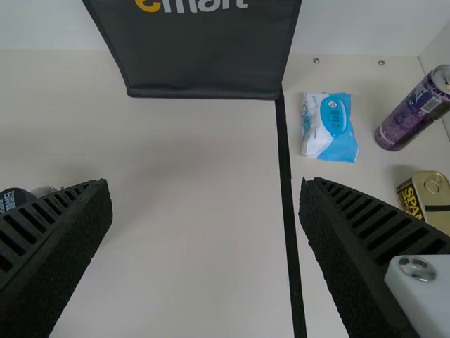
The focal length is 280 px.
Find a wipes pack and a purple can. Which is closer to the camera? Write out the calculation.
Wipes pack: at (328, 136), depth ≈ 44.7 cm
Purple can: at (425, 105), depth ≈ 38.9 cm
Comparison: 38.9 < 44.7
Answer: purple can
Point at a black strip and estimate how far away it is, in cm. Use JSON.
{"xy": [282, 127], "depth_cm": 51.4}
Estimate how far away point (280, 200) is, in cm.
45.5
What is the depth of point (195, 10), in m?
0.368
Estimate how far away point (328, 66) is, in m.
0.582
